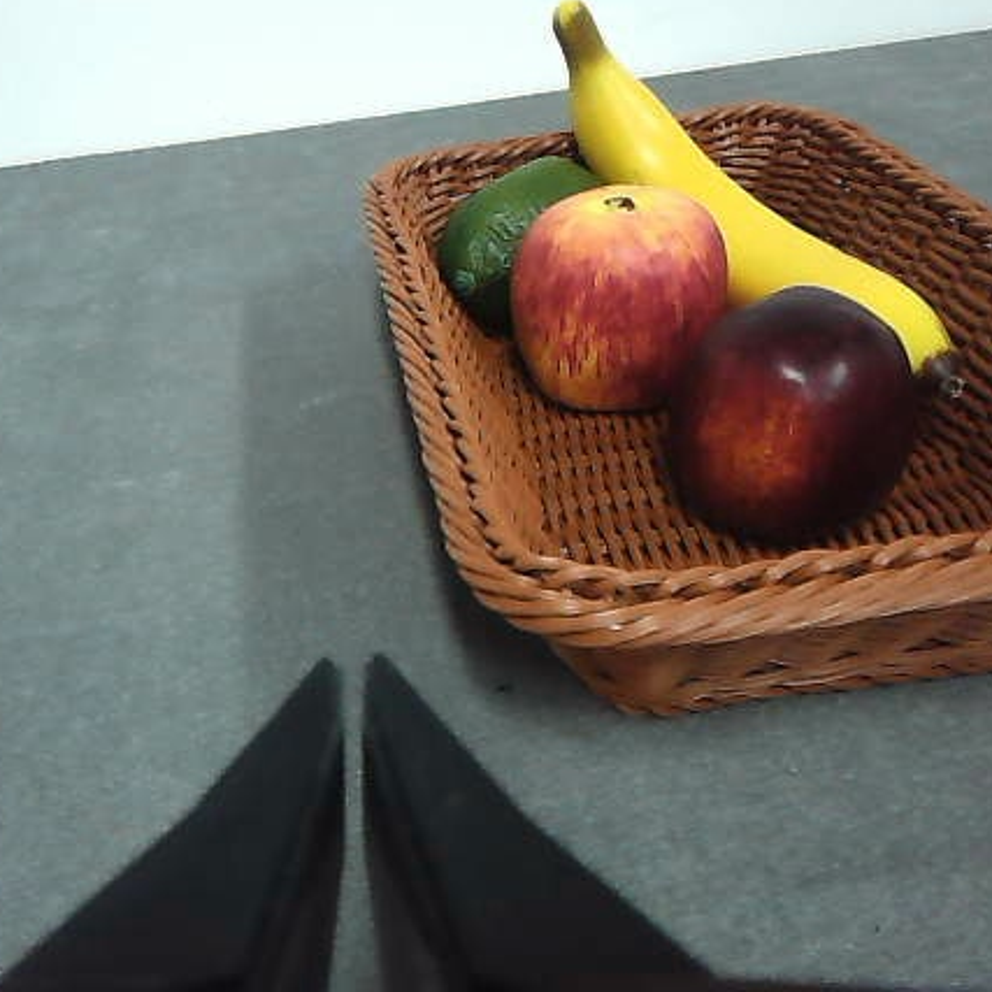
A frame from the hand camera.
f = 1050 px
Quick check: width of the dark maroon plum @ (791, 412)? [inches]
Answer: 2.3
How far off is the dark maroon plum @ (791, 412) from whoever took this picture? [inches]
Answer: 10.4
What's farther from the viewpoint: the red-orange peach-like fruit @ (616, 296) or the green fruit @ (505, 231)?
Answer: green fruit
